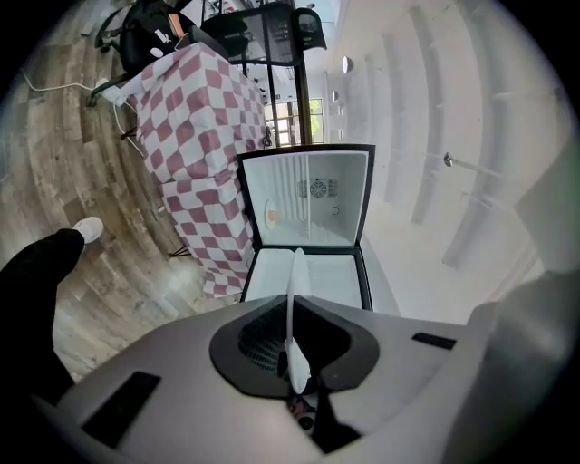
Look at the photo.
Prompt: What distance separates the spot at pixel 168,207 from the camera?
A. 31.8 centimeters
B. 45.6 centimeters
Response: B

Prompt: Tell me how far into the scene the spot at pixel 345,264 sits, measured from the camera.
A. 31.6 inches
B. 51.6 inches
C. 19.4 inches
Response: C

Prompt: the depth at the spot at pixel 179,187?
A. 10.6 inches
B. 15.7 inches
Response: B

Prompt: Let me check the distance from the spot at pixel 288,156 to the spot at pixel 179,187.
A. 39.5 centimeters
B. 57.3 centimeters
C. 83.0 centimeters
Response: A

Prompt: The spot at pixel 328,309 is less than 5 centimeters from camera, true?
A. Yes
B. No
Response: B

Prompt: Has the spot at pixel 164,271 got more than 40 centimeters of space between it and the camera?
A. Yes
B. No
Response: A

